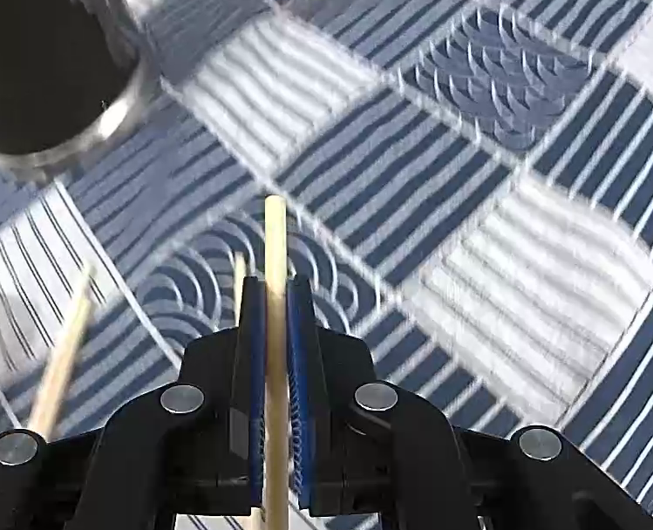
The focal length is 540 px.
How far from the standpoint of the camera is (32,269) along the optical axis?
21.7 centimetres

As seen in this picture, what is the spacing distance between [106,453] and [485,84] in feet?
0.69

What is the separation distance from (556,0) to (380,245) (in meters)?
0.16

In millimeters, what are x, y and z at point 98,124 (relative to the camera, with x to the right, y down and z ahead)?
(-108, -65, 231)

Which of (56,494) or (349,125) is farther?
(349,125)

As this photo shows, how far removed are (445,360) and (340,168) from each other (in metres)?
0.09

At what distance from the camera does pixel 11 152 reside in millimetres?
227

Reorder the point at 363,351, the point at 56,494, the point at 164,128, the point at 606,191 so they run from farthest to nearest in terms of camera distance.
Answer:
the point at 164,128
the point at 606,191
the point at 363,351
the point at 56,494

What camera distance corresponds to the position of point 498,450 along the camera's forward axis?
0.08 meters

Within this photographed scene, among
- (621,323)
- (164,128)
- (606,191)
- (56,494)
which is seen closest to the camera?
(56,494)

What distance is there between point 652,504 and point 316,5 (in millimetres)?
274

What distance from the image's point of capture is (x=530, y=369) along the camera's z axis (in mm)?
173

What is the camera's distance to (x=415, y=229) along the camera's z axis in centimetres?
20.0

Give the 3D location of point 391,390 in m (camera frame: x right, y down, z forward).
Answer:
(0.011, 0.021, 0.087)

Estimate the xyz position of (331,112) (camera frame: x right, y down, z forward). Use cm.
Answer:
(0.3, -6.6, 22.7)

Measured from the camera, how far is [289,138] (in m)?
0.23

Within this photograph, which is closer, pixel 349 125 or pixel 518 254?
pixel 518 254

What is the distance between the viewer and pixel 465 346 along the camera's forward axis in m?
0.18

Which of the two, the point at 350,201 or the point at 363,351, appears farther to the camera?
the point at 350,201

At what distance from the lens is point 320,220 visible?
20.7 cm

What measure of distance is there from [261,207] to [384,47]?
0.326ft

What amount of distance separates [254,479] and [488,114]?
18.7 centimetres

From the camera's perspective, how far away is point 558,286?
0.18m
